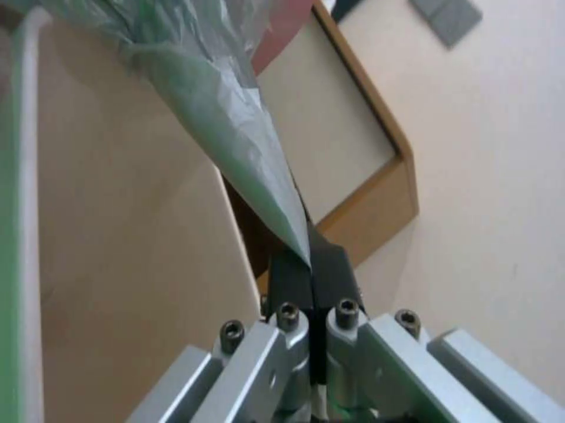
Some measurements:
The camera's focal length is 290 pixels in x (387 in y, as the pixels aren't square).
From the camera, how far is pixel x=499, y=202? around 614 mm
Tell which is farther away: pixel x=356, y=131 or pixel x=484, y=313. pixel x=484, y=313
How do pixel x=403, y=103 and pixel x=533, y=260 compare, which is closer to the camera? pixel x=533, y=260
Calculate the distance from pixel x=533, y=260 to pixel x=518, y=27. around 398 mm
